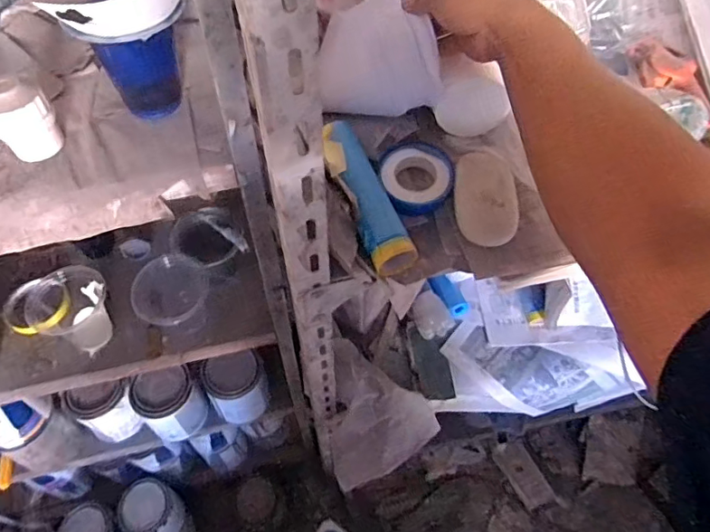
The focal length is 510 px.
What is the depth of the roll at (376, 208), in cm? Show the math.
Edges: (326, 123), (402, 272)
Actual size ≈ 15.9 cm
Size in pixels = √((402 − 326)² + (272 − 123)²) = 167 px
Distance from the camera = focal length × actual size / size in pixels = 510 × 15.9 / 167 = 48.6 cm
